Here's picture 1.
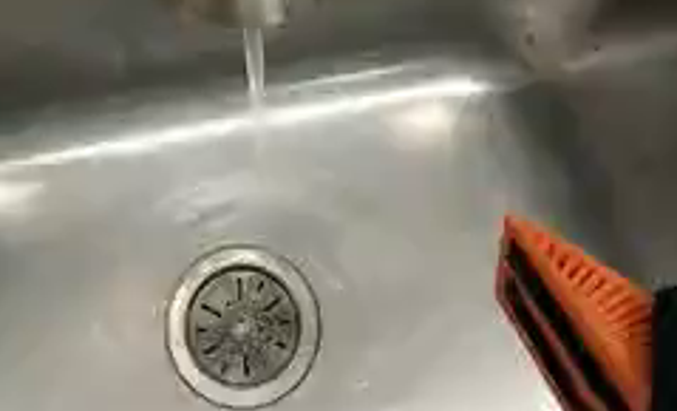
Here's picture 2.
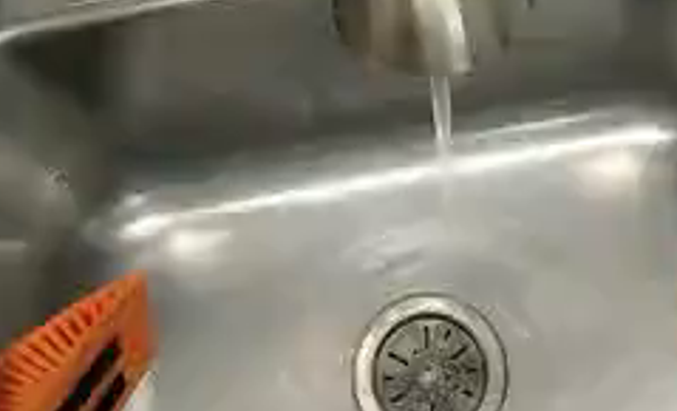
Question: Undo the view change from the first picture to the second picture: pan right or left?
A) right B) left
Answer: A

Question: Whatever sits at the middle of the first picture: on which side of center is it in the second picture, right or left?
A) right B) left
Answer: A

